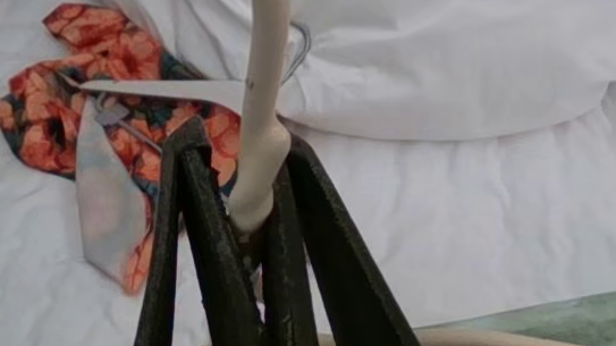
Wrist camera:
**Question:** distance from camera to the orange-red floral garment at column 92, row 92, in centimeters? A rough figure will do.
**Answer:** ~98 cm

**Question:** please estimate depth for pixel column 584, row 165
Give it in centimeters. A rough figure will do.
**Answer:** ~93 cm

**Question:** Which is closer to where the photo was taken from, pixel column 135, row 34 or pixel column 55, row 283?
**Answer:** pixel column 55, row 283

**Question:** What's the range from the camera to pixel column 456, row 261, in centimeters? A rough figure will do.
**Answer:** ~85 cm

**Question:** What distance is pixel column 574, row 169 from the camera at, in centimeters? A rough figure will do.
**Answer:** ~93 cm

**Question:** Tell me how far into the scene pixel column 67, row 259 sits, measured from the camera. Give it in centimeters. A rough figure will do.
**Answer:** ~84 cm

